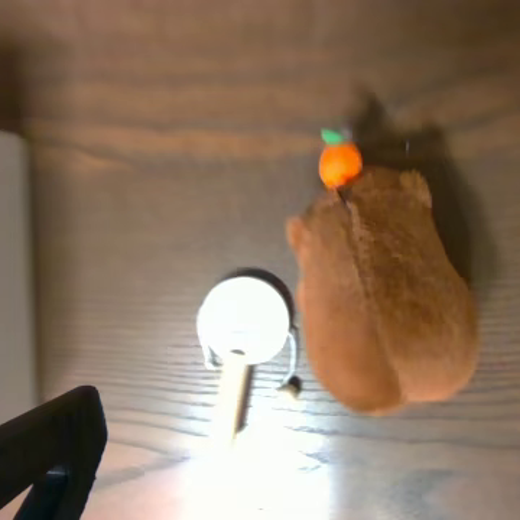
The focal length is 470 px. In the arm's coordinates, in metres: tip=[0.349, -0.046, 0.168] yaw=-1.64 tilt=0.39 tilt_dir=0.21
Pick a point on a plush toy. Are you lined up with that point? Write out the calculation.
Plush toy: pixel (384, 301)
Going straight down, the gripper lands at: (353, 328)
Offset right in the picture ~ 0.013 m
Offset up in the picture ~ 0.011 m
Picture right, in the arm's axes = (cos(yaw), sin(yaw)) = (cos(-1.64), sin(-1.64)) = (-0.069, -0.998)
Picture up, in the arm's axes = (-sin(yaw), cos(yaw)) = (0.998, -0.069)
Move = offset right * picture right + offset up * picture up = 0.013 * (-0.069, -0.998) + 0.011 * (0.998, -0.069) = (0.010, -0.014) m
New position = tip + move = (0.349, -0.046) + (0.010, -0.014) = (0.359, -0.060) m
Length of the move = sqrt(0.010**2 + (-0.014)**2) = 0.017 m
Lined up (within 0.02 m)? 0.017 < 0.02, so yes
